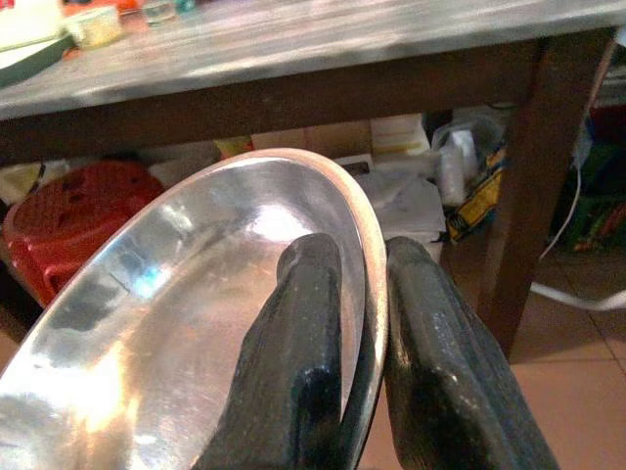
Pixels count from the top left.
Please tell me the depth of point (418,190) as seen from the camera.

Approximately 0.943 metres.

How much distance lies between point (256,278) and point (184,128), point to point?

About 0.382 metres apart.

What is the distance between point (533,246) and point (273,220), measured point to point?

Approximately 0.564 metres.

